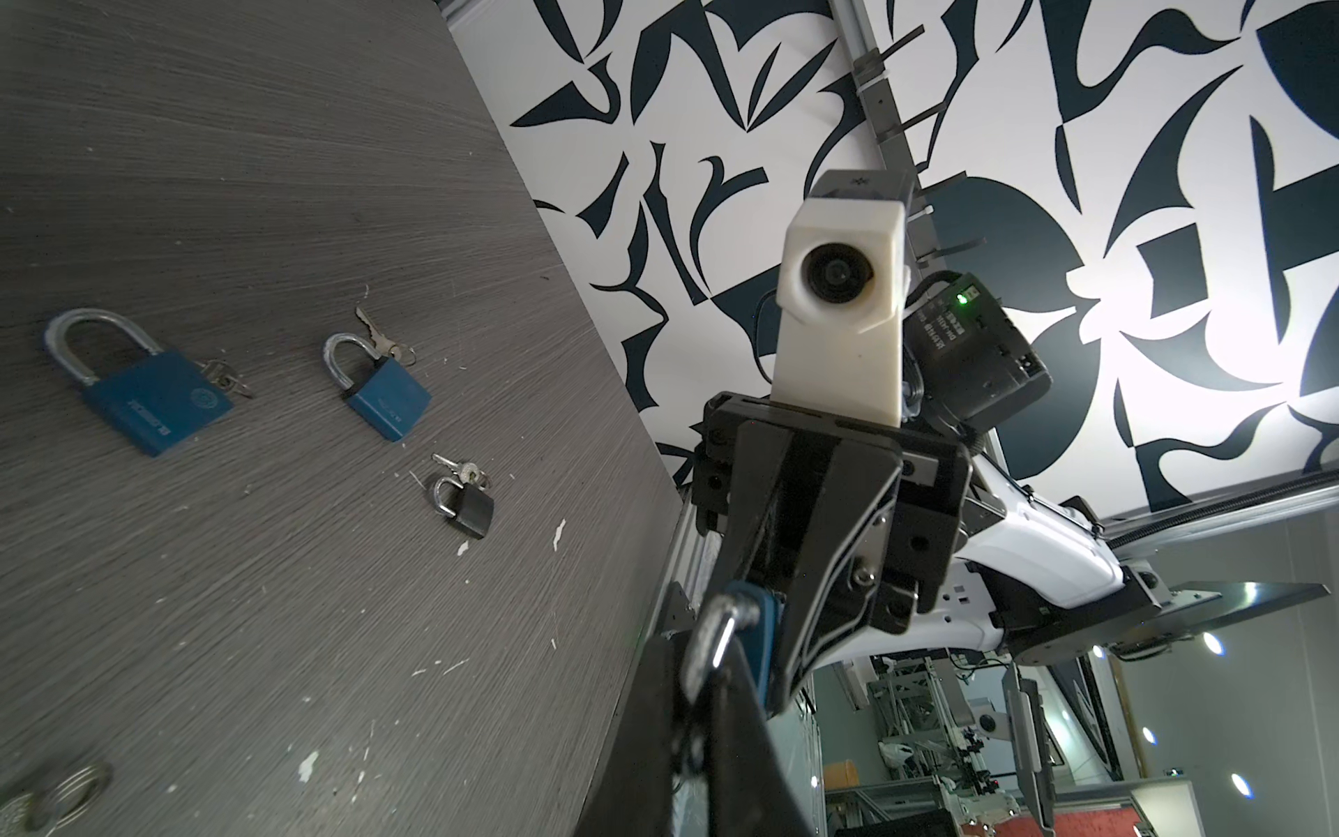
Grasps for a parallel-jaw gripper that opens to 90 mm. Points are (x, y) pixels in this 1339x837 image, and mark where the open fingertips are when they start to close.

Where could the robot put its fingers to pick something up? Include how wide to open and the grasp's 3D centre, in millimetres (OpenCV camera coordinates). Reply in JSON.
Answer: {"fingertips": [[447, 541], [469, 469]], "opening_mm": 58, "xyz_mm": [-171, 73, 352]}

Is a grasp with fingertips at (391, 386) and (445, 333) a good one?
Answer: No

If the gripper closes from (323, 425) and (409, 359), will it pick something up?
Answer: Yes

